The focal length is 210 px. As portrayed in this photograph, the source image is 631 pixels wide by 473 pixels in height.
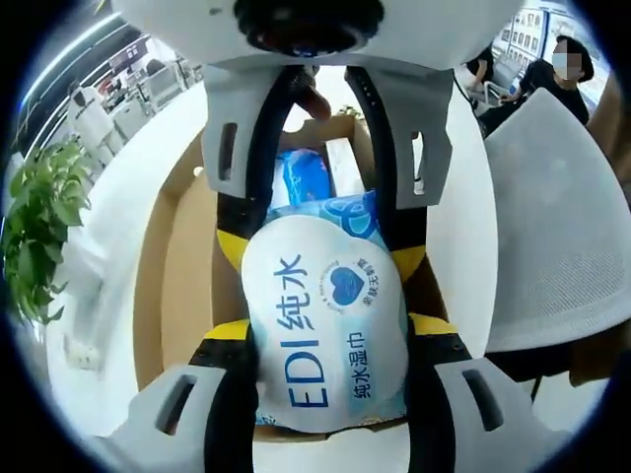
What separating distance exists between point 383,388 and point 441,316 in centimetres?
6.9

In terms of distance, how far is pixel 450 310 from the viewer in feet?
0.617

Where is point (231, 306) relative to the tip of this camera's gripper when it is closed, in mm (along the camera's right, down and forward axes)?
(-69, 10, 17)

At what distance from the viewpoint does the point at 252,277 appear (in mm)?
97

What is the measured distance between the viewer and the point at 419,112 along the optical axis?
0.200 ft

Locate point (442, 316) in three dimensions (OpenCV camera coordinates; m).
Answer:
(0.077, 0.058, 0.113)

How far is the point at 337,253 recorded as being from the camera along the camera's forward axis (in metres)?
0.094

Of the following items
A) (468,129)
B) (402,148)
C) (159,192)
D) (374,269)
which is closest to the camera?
(402,148)

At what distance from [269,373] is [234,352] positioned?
0.073 ft

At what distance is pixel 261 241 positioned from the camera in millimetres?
101

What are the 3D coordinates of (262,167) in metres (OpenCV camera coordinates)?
(-0.027, -0.027, 0.086)

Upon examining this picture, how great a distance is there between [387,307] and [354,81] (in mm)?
94

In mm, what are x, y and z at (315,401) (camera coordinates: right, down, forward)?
(-4, 76, 69)

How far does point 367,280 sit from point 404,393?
0.058 m

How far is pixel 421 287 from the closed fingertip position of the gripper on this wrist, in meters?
0.075

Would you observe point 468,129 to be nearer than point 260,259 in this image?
No

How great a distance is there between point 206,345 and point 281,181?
169 mm

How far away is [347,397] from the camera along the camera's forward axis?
6.9 cm

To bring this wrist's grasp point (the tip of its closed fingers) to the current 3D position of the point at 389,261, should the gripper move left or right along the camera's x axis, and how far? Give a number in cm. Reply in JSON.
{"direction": "right", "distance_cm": 3.3}

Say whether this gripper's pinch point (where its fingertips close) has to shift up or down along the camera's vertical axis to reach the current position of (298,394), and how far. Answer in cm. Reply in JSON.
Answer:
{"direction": "down", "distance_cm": 2.3}

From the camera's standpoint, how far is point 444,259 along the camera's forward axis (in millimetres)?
217

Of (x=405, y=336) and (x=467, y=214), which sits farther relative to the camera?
(x=467, y=214)

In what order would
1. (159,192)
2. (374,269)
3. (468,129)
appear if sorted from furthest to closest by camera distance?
(468,129)
(159,192)
(374,269)

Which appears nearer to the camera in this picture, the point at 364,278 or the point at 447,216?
the point at 364,278

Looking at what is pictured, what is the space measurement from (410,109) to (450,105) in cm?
53.0

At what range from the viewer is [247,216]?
9.5 centimetres

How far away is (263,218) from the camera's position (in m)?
0.102
